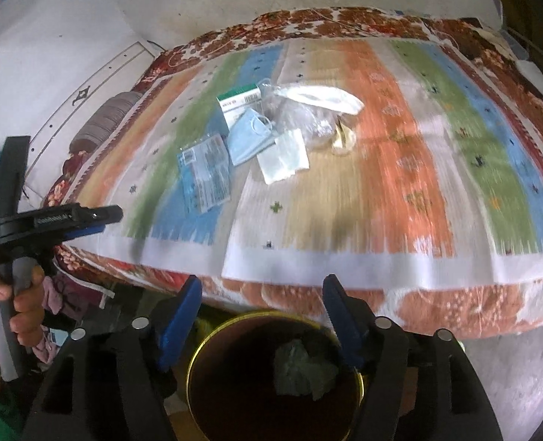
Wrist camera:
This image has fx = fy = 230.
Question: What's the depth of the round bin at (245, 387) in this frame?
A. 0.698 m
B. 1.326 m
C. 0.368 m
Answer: C

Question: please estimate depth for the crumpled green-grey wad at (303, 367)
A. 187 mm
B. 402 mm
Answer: B

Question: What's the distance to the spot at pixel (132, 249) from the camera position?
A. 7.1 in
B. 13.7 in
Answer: B

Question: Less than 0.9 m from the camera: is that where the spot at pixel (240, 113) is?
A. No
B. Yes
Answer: B

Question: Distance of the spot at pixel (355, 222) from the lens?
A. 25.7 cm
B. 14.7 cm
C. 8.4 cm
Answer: A

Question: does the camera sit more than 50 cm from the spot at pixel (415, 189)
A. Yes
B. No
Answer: B

